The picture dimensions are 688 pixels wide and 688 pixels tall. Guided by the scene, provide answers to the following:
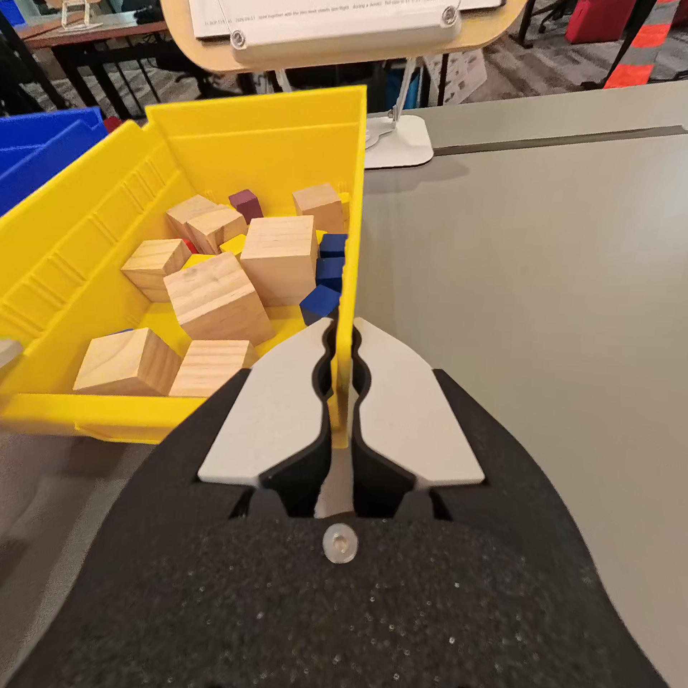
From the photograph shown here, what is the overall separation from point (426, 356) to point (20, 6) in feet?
11.227

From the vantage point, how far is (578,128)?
39.3 cm

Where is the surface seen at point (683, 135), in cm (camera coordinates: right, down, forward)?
(41.9, -25.7, 35.6)

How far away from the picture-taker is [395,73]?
6.232 feet

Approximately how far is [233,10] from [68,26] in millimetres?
2624

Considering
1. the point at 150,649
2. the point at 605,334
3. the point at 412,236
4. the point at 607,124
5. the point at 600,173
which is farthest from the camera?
the point at 607,124

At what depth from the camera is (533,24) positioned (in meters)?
3.403

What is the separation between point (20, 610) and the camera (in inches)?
5.72

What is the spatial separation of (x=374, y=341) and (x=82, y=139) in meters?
0.359

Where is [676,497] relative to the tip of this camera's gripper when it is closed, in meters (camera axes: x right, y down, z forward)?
(0.171, 0.089, 0.005)

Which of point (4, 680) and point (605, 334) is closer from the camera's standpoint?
point (4, 680)

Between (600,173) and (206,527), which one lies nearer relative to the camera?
(206,527)

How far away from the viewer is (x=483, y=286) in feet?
0.800

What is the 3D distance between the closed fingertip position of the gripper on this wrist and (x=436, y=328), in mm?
108

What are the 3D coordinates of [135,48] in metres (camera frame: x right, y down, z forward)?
(-1.238, -1.757, 1.715)

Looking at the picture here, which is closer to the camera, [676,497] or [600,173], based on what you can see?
[676,497]

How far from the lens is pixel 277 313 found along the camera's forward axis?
0.782ft

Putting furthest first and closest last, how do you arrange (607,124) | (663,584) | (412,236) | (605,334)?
(607,124) > (412,236) > (605,334) > (663,584)

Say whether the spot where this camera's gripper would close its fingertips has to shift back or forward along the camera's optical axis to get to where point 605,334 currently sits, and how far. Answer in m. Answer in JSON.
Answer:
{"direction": "forward", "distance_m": 0.064}

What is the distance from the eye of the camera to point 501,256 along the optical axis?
10.37 inches

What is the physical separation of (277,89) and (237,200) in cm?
226.9

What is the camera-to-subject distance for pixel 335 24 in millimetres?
257

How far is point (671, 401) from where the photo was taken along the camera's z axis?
0.575ft

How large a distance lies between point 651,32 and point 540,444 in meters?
1.962

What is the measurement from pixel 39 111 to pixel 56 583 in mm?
1603

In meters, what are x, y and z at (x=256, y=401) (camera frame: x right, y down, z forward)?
(-0.025, 0.016, 0.082)

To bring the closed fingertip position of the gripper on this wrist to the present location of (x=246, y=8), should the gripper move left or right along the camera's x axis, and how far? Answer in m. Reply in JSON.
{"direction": "left", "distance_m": 0.090}
